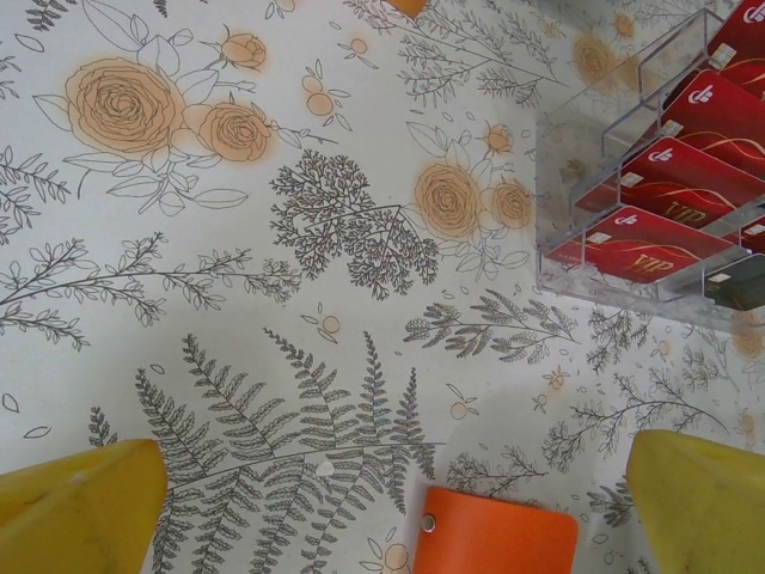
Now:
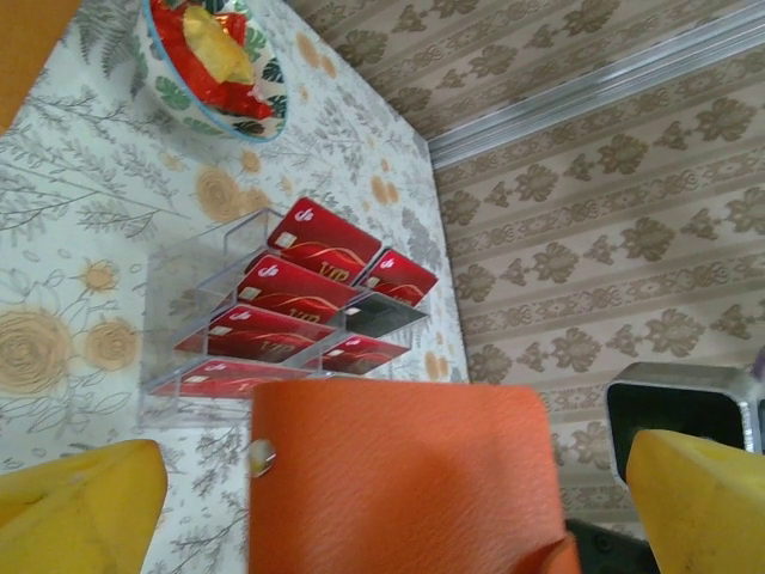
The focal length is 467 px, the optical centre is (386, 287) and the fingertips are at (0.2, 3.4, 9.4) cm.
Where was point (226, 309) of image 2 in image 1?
[645, 146]
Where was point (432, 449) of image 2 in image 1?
out of view
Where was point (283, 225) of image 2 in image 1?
[723, 33]
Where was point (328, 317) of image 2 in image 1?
[756, 175]
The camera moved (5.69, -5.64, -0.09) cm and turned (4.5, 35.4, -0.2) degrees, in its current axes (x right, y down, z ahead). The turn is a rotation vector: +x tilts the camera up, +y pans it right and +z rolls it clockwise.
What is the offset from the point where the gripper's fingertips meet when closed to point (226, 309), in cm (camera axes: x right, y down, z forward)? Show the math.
In image 1: (645, 146)
Lens distortion: small
With the camera's turn undone = (645, 146) rotated by (-4.5, -35.4, 0.2) degrees = (332, 201)
Shift in y = 201 - 309 = -108 px
Pixels from centre = 201 - 287 = -86 px
Depth = (focal length · move down - pixels from centre · move ahead) / shift = (467 · (-5.64) - (-86) · (-0.09)) / (-108) = (-2633.88 - 7.74) / (-108) = -2641.62 / (-108) = 24.5 cm
Right of the camera = (x - centre x) · depth / focal length = (226 - 386) · 24.5 / 467 = -8.4 cm
Down from the camera = (y - centre y) · depth / focal length = (309 - 287) · 24.5 / 467 = 1.2 cm
Offset = (right, down, depth) - fingertips = (-8.4, 1.2, 24.5) - (0.2, 3.4, 9.4) = (-8.6, -2.2, 15.1) cm
Would closing now pinch that exact spot? no
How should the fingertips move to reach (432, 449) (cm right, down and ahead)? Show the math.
In image 1: out of view, so can't triangulate
Depth ≈ 9.7 cm
Right of the camera = (x - centre x) · depth / focal length = (432 - 386) · 9.7 / 467 = 1.0 cm
Down from the camera = (y - centre y) · depth / focal length = (449 - 287) · 9.7 / 467 = 3.4 cm
Offset = (right, down, depth) - fingertips = (1.0, 3.4, 9.7) - (0.2, 3.4, 9.4) = (0.8, 0.0, 0.3) cm
Would closing now pinch that exact spot? yes
